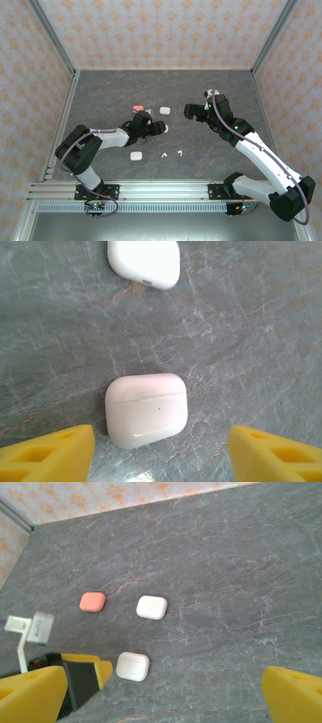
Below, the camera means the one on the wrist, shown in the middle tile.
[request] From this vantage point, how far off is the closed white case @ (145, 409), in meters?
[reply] Approximately 0.12 meters.
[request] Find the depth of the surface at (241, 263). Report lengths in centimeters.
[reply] Looks like 25 centimeters.
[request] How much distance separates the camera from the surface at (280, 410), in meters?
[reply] The camera is 0.26 meters from the surface at (280, 410).
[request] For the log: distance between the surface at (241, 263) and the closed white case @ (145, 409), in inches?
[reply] About 9 inches apart.
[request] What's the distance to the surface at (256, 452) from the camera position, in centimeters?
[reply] It's about 7 centimeters away.
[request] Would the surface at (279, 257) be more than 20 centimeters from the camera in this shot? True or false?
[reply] true
